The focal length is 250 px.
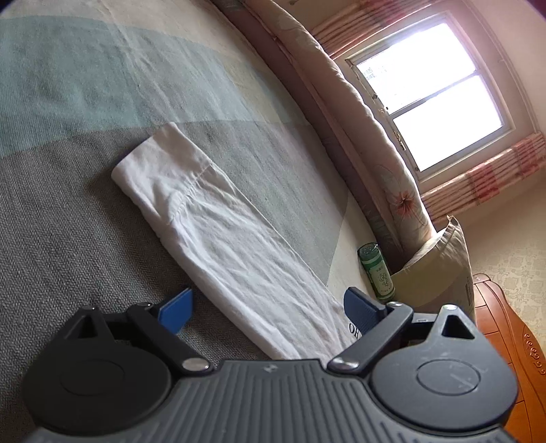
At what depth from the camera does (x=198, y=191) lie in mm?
195

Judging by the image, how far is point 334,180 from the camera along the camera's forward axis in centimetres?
64.3

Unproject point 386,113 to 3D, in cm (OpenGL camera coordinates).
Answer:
(111.9, 112.8, -208.7)

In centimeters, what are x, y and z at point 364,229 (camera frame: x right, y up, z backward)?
(27.1, 0.0, -69.7)

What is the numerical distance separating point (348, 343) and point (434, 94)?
2.668m

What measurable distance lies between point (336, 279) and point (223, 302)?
23.3 cm

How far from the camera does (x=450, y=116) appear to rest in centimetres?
190.6

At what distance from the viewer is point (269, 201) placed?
286mm

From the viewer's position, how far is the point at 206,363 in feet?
0.205

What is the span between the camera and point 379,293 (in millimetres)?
524

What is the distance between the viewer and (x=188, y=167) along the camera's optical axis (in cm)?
19.0

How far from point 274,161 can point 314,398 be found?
34.3cm

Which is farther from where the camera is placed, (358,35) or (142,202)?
(358,35)

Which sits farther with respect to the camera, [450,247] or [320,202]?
[450,247]

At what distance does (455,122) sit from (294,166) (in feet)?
8.434

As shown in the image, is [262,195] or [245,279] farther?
[262,195]

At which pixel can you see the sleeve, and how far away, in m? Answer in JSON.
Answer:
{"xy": [218, 232], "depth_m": 0.195}

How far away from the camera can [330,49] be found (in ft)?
5.918
